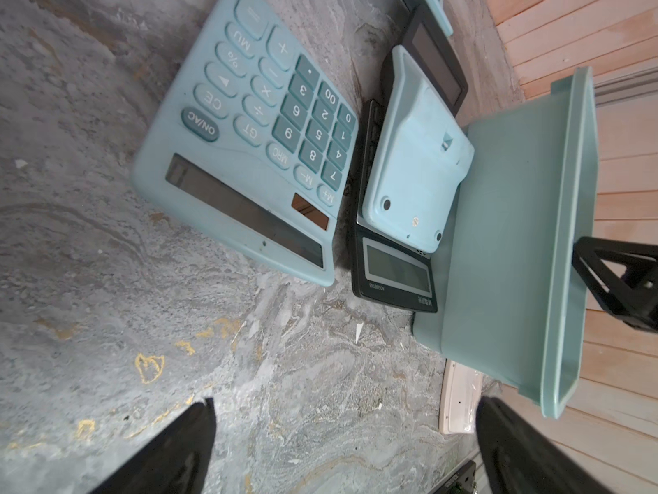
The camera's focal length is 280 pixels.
(1) Distance of the teal calculator at <248, 140> from the lens?
Options: 0.154 m | 0.077 m
Solution: 0.154 m
(2) Distance of the bench at <65, 299> from the lens?
Options: 0.130 m | 0.229 m
Solution: 0.130 m
(3) Distance of the point at <436, 253> from the lens?
Options: 0.300 m | 0.074 m | 0.037 m | 0.149 m
Solution: 0.300 m
(4) Distance of the point at <554, 268> from the lens?
Options: 0.332 m | 0.133 m | 0.084 m | 0.210 m
Solution: 0.210 m
(5) Distance of the point at <65, 272> from the lens?
Options: 0.435 m | 0.238 m | 0.130 m
Solution: 0.130 m
(6) Distance of the point at <77, 348> from the lens?
Options: 0.133 m | 0.204 m
Solution: 0.133 m
